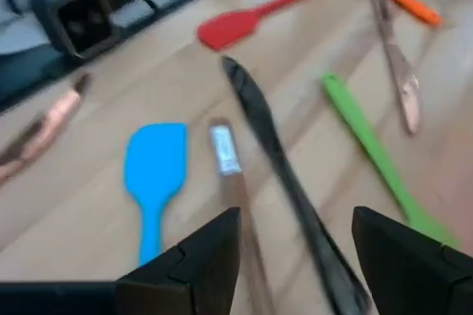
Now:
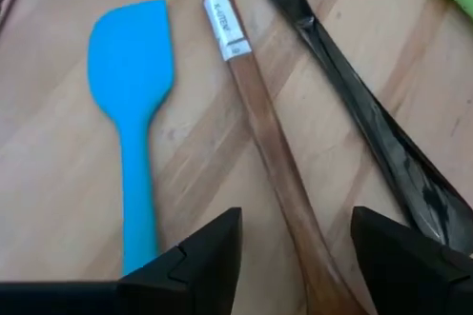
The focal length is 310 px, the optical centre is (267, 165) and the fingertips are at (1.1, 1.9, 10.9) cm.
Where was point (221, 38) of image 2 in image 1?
[221, 157]
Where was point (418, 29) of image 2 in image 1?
[347, 171]
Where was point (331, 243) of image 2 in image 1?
[276, 307]
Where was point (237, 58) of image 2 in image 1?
[229, 173]
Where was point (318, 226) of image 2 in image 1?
[270, 294]
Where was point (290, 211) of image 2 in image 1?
[253, 282]
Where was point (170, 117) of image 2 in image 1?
[179, 205]
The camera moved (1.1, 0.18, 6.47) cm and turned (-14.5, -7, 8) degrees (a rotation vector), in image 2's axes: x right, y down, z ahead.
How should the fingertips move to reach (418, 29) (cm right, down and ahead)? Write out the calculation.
Match in image 1: (347, 171)
Lens distortion: small
With the camera's turn undone = (347, 171) rotated by (14.5, 7, -8) degrees = (387, 75)
Parallax in y = 75 − 29 = 46 px
Pixels from centre = 75 − 165 = -90 px
Depth = (focal length × move down − pixels from centre × move ahead) ÷ parallax = (310 × 0.18 − (-90) × 6.47) ÷ 46 = (55.8 − (-582.3)) ÷ 46 = 638.1 ÷ 46 = 13.9 cm
Right of the camera ≈ 6.9 cm
Down from the camera ≈ -6.2 cm
Offset = (right, down, depth) − fingertips = (6.9, -6.2, 13.9) − (1.1, 1.9, 10.9) = (5.8, -8.1, 3.0) cm
Between the fingers? no
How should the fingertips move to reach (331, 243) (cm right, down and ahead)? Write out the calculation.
Match in image 1: (276, 307)
Lens distortion: small
With the camera's turn undone = (276, 307) rotated by (14.5, 7, -8) degrees = (325, 217)
Parallax in y = 217 − 243 = -26 px
Pixels from centre = 217 − 165 = 52 px
Depth = (focal length × move down − pixels from centre × move ahead) ÷ parallax = (310 × 0.18 − 52 × 6.47) ÷ (-26) = (55.8 − 336.44) ÷ (-26) = -280.64 ÷ (-26) = 10.8 cm
Right of the camera = (x − centre x) × depth ÷ focal length = (331 − 267) × 10.8 ÷ 310 = 2.2 cm
Down from the camera = (y − centre y) × depth ÷ focal length = (243 − 165) × 10.8 ÷ 310 = 2.7 cm
Offset = (right, down, depth) − fingertips = (2.2, 2.7, 10.8) − (1.1, 1.9, 10.9) = (1.1, 0.8, -0.1) cm
Between the fingers? yes
